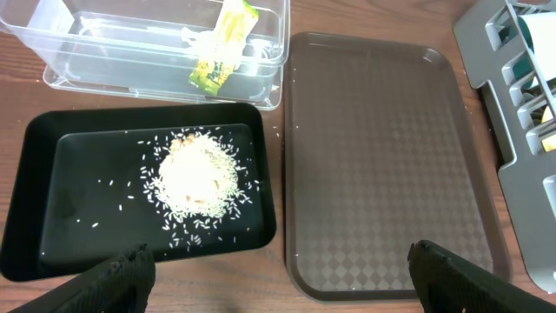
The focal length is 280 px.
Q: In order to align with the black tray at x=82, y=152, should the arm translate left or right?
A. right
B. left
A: B
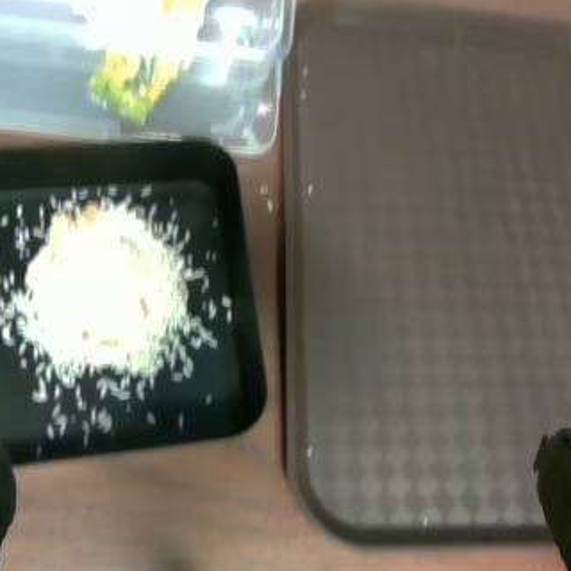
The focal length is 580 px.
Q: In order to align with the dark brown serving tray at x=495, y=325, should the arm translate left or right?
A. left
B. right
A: B
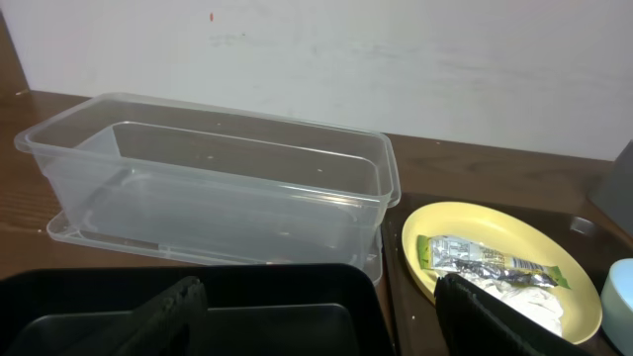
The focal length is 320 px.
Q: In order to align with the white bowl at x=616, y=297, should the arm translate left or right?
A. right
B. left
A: A
